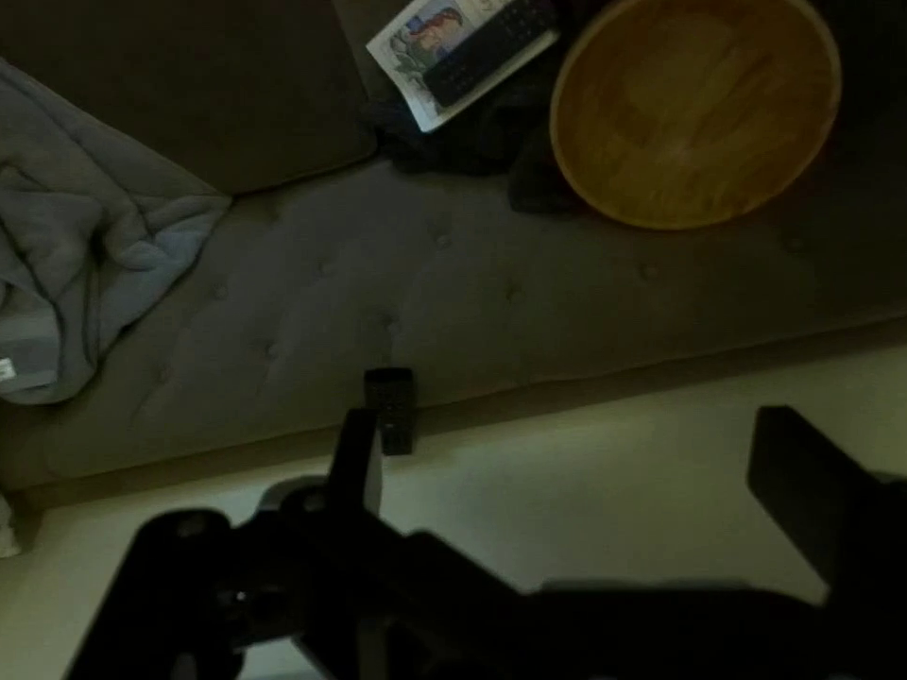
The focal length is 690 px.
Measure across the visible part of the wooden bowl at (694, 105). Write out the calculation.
Actual size ≈ 26.9 cm
Edge pixels: (552, 114), (834, 114)
Size in the image = 834 - 552 = 282 px
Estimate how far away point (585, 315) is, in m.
0.803
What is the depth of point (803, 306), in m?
0.742
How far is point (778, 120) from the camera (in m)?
0.732
